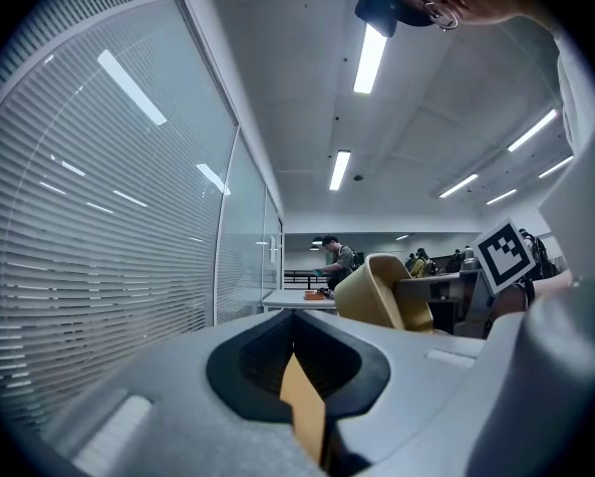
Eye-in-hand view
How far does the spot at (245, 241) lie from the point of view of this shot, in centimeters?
Approximately 140.3 centimeters.
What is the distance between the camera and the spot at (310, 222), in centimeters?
Approximately 433.9 centimeters.
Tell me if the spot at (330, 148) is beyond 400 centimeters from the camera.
No.
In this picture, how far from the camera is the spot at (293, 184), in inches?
Approximately 165.7 inches.
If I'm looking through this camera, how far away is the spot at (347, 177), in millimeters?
Approximately 4040 millimeters.
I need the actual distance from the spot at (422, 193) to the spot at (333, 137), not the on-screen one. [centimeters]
Approximately 402.1 centimeters.
